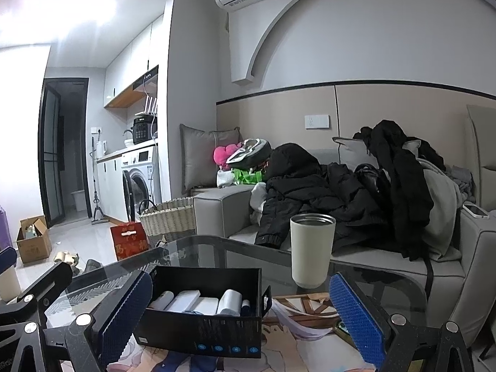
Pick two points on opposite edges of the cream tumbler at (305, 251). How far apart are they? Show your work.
Physical size ~ 7.7 cm
Edge pixels: (290, 251), (332, 251)
Size in pixels = 332 - 290 = 42 px
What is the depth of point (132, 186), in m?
1.569
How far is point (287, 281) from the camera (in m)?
0.433
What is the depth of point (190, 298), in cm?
32.0
